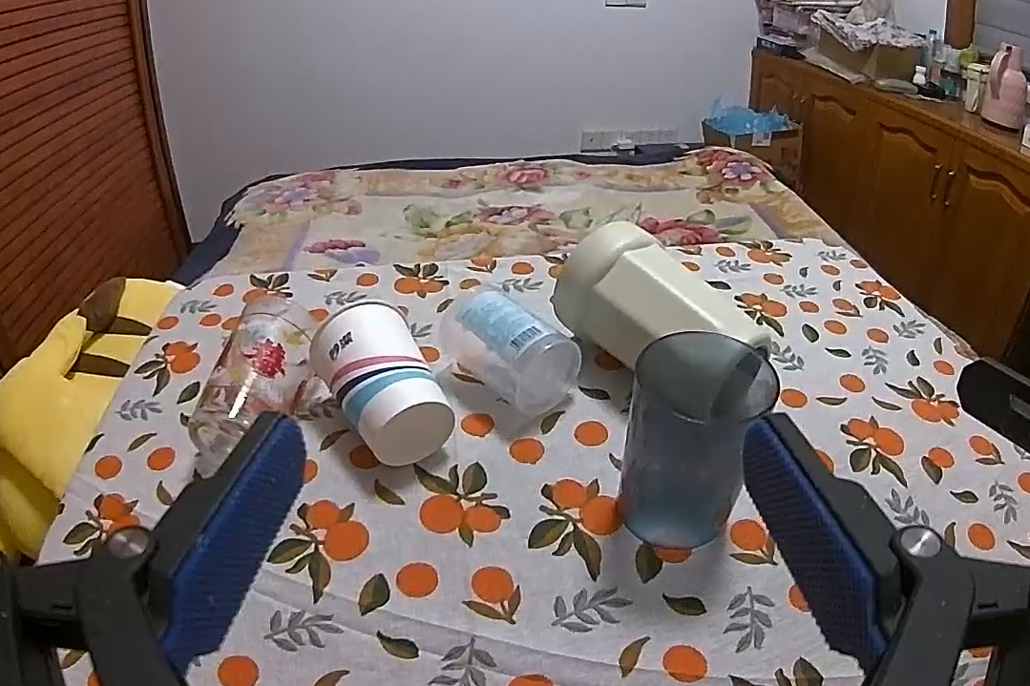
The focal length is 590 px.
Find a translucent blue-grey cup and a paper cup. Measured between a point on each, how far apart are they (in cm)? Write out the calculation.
Translucent blue-grey cup: pixel (703, 387), depth ≈ 24.2 cm
Paper cup: pixel (364, 353), depth ≈ 32.3 cm
Difference across the image ≈ 16.9 cm
Depth difference = 32.3 − 24.2 = 8.1 cm
Total distance = √(difference across the image² + depth difference²) = √(16.9² + 8.1²) = 18.7 cm
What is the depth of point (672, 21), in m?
2.193
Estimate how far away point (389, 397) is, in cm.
30.1
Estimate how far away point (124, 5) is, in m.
0.939
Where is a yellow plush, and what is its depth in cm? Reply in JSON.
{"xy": [45, 408], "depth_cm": 41.2}
